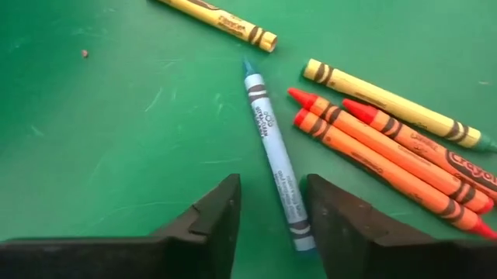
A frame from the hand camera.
- To keep clear of the orange-red crayon at (413, 187), which way should the gripper head, left or right, from the camera's view?
= left
- In a left-right flipped copy of this picture, which side would the blue crayon at (292, 202) be on relative to the orange-red crayon at (413, 187), right or left?
= right
